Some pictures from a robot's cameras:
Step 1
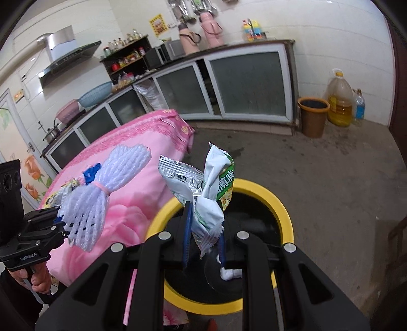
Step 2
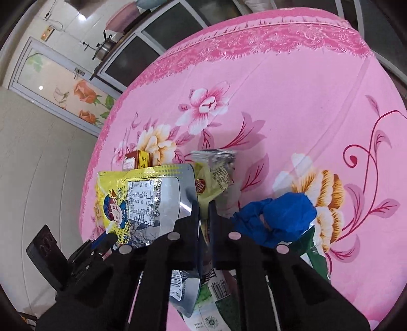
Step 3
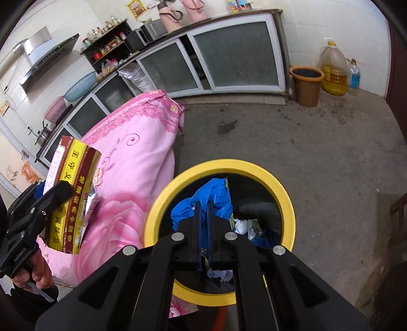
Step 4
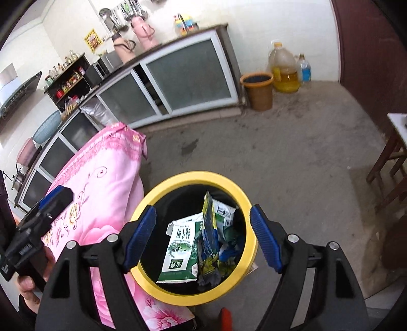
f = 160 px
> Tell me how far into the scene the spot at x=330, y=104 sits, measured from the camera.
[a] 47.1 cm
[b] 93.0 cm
b
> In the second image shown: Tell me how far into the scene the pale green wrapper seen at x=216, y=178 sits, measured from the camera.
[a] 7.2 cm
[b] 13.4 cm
b
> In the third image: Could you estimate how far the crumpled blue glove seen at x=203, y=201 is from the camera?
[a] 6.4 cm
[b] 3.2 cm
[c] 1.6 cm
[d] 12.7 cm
d
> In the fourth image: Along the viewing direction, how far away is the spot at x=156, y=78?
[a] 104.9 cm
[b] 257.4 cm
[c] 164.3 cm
a
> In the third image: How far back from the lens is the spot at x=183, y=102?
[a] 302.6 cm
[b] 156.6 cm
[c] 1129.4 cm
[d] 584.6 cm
b
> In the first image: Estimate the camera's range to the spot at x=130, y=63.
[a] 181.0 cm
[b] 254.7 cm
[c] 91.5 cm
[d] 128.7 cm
a
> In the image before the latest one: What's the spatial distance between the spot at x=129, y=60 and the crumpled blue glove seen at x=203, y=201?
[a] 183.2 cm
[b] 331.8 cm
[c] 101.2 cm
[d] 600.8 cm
a
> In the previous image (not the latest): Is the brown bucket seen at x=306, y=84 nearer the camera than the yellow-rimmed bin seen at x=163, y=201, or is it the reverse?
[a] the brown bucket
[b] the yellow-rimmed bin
b
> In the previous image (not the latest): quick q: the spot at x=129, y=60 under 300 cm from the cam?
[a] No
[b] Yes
b
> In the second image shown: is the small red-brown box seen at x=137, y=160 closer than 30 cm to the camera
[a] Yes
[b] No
a
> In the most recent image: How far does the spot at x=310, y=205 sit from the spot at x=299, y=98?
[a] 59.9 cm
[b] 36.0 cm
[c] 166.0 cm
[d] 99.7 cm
d
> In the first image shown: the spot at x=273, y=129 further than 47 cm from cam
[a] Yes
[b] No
a
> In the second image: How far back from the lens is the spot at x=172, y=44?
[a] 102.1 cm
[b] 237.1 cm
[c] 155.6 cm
a
